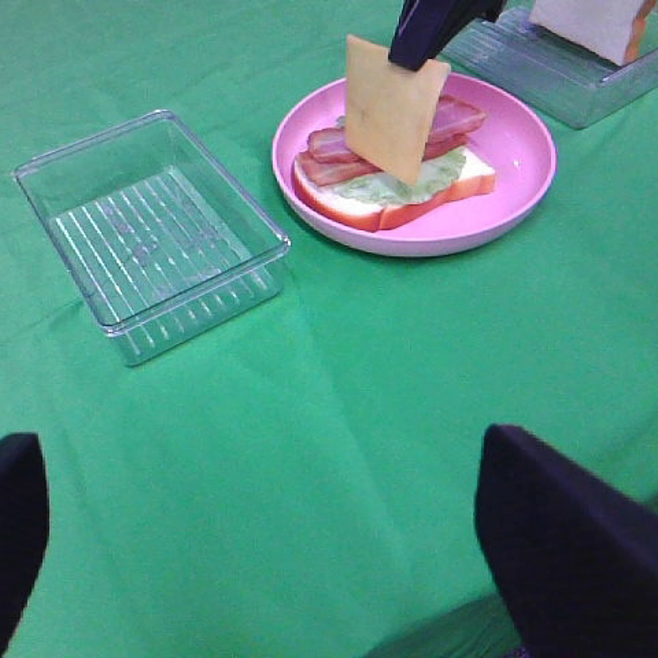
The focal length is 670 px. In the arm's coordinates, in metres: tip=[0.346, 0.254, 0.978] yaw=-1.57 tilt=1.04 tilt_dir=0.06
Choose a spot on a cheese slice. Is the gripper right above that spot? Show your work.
Cheese slice: at (391, 99)
Where the gripper would land: below the image
Offset right in the image ≈ 0.075 m
Offset up in the image ≈ 0.326 m
Image right, in the arm's axes = (cos(yaw), sin(yaw)) = (cos(-1.57), sin(-1.57)) = (0.001, -1.000)
Image up, in the arm's axes = (-sin(yaw), cos(yaw)) = (1.000, 0.001)
Move = offset right × image right + offset up × image up = 0.075 × (0.001, -1.000) + 0.326 × (1.000, 0.001) = (0.326, -0.075) m
Target = tip + move = (0.346, 0.254) + (0.326, -0.075) = (0.672, 0.179) m
Distance to move = √(0.326² + (-0.075)²) = 0.335 m
Lined up (within 0.02 m)? 0.335 ≥ 0.02, so no
